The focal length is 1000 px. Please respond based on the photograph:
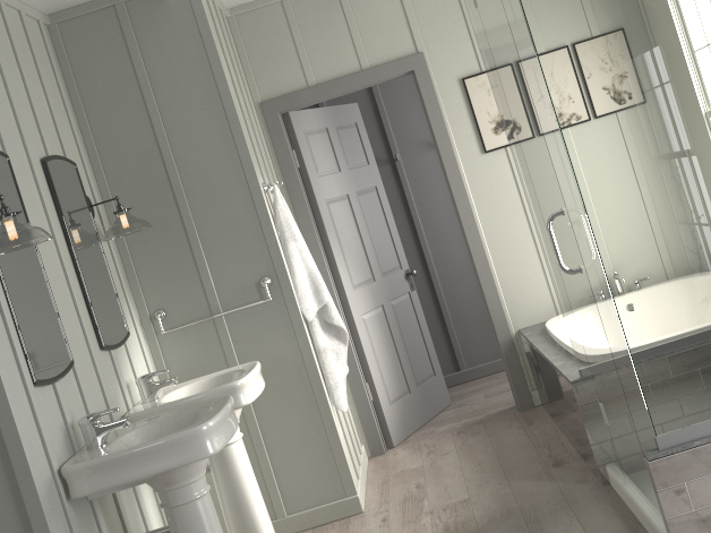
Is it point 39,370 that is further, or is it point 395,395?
point 395,395

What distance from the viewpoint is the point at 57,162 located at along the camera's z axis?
4.33 meters

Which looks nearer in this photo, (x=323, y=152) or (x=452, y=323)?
(x=323, y=152)

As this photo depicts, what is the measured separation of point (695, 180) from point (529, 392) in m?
3.09

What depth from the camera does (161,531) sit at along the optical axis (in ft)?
11.9

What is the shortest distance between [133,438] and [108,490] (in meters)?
0.23

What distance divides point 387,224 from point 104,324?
2646 millimetres

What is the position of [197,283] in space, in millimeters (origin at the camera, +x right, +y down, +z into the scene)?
(-774, 82, 4931)

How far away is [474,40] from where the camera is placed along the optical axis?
5804 millimetres

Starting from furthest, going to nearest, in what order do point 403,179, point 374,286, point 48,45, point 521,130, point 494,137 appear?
point 403,179 → point 374,286 → point 494,137 → point 48,45 → point 521,130

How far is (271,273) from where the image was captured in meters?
4.92

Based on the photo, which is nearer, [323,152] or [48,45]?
[48,45]

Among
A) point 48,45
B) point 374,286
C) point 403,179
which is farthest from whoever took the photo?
point 403,179

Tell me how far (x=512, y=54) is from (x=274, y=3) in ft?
9.07

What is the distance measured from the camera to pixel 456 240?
720 centimetres

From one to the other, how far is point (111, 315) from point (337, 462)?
1342 mm

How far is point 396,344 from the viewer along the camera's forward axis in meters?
6.31

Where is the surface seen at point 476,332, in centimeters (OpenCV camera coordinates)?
(87, 47, 724)

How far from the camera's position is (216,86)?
486 cm

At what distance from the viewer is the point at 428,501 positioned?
481 centimetres

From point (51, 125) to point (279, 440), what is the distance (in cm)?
185

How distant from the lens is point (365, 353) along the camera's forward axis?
236 inches

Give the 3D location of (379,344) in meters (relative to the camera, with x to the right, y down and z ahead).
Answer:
(0.15, 0.48, 6.16)
